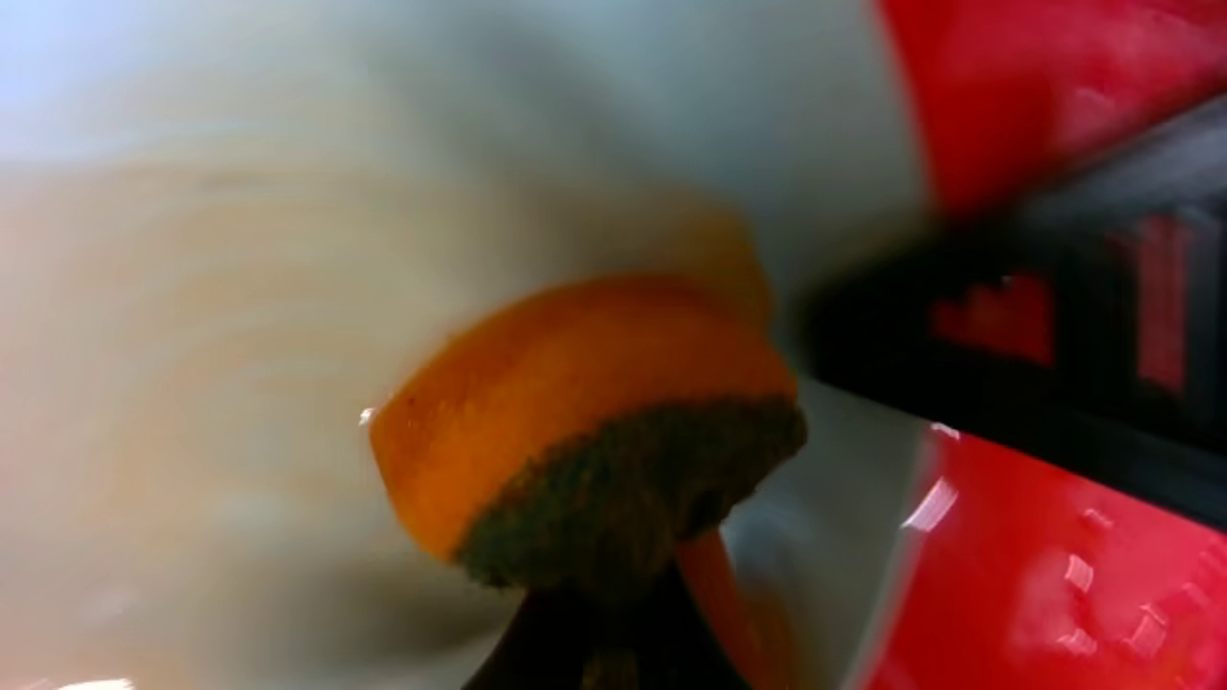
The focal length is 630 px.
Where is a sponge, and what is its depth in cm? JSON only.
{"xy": [578, 439], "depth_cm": 8.2}
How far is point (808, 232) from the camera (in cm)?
9.6
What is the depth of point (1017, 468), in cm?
14.3
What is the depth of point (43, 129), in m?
0.063
